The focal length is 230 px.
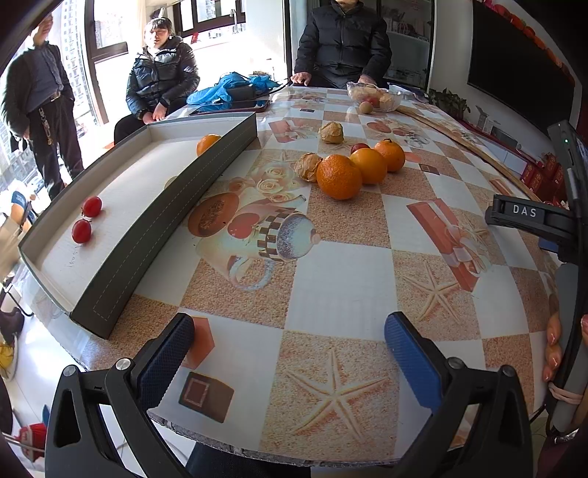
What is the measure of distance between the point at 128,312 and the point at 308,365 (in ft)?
0.379

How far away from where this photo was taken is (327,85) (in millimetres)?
1024

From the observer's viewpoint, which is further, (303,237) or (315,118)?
(315,118)

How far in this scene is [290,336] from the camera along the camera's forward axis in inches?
4.32

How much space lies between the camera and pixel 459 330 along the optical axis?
103 millimetres

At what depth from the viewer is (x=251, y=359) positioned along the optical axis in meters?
0.102

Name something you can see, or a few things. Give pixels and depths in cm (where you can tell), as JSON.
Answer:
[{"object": "grey box lid tray", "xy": [162, 217], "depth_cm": 14.2}, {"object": "blue bag", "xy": [228, 90], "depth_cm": 40.4}, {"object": "small red fruit", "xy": [358, 147]}]

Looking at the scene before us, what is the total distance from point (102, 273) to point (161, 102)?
143.1 centimetres

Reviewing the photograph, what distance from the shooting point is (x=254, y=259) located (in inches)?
5.58

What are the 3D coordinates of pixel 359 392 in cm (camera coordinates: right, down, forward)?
(3.4, 6.7, 8.9)

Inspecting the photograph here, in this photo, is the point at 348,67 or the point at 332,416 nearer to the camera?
the point at 332,416

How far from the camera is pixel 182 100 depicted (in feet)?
3.362

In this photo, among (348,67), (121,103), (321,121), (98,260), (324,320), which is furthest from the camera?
(121,103)

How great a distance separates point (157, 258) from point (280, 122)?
0.276 meters

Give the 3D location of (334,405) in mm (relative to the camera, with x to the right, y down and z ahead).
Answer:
(22, 71, 86)

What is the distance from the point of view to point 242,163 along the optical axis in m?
0.224

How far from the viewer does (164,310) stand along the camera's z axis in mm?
118

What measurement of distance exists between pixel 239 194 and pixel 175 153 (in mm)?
154
